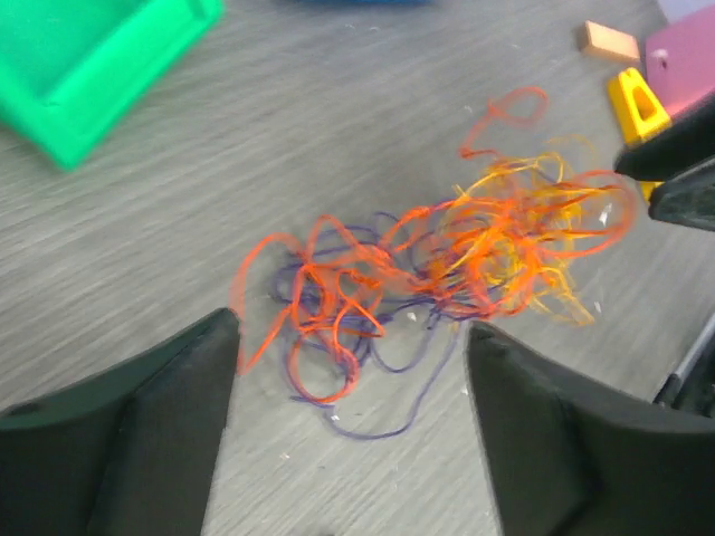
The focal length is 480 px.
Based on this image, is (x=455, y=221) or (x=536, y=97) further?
(x=536, y=97)

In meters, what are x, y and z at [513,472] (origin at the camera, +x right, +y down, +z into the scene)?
(0.035, 0.046, 0.106)

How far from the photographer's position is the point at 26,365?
0.212 m

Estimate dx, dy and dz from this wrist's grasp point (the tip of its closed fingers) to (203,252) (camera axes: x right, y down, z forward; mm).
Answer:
(-80, -27, 108)

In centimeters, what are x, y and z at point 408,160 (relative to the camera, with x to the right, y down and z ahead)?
(3.5, -7.5, 33.5)

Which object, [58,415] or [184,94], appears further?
[184,94]

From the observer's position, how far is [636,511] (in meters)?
0.062

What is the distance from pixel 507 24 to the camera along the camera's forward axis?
417mm

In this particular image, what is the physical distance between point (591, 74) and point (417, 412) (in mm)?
374

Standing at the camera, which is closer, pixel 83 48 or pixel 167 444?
pixel 167 444

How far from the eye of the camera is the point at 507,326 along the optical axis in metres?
0.348

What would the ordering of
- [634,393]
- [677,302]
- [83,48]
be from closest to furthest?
1. [83,48]
2. [634,393]
3. [677,302]

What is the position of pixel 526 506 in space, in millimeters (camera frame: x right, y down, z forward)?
(35, 49, 97)

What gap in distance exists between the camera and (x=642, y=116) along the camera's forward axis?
0.482 m

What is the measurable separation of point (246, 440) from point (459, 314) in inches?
6.23

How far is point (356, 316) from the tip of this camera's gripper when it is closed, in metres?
0.143

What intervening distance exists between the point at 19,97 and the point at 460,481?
302 mm

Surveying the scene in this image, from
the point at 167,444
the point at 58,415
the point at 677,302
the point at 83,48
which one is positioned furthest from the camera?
the point at 677,302

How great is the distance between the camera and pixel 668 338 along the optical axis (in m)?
0.436

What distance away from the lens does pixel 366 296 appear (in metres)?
0.298

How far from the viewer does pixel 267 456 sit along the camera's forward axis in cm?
25.2

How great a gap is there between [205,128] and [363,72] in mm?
122

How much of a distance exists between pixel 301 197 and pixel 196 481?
0.200m

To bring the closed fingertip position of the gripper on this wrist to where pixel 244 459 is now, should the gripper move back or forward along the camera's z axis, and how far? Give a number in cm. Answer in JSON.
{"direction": "forward", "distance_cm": 9.7}

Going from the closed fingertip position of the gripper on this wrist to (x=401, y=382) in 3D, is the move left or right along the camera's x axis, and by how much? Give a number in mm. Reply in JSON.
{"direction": "right", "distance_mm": 29}

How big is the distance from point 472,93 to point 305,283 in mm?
213

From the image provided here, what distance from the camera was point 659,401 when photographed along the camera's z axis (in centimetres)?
41.0
